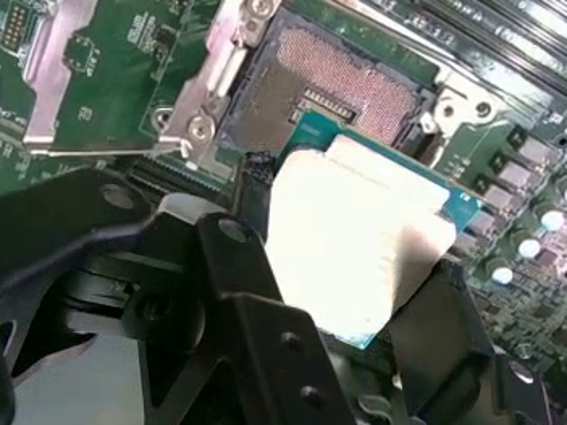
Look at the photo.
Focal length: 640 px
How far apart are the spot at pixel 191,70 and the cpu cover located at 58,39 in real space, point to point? Close to 6.3 cm.
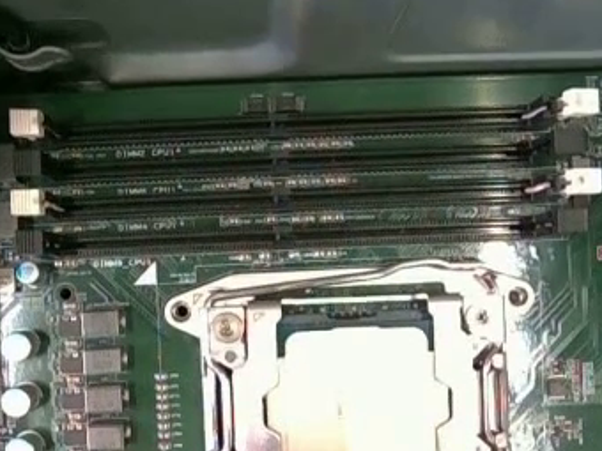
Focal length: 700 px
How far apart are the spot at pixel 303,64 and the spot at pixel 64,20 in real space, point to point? Close to 6.4 cm.
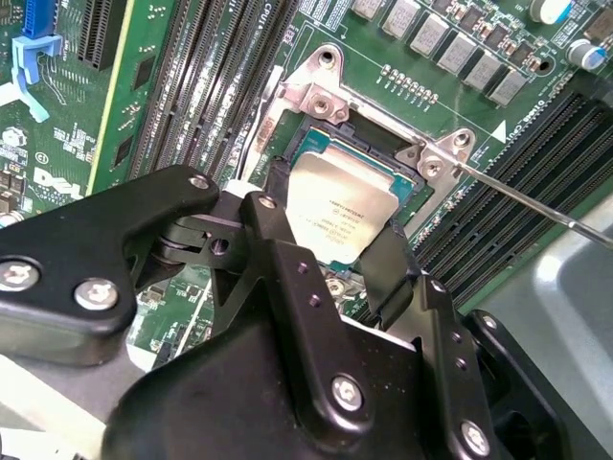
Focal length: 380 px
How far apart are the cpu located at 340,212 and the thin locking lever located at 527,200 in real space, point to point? Close to 6.5 cm.
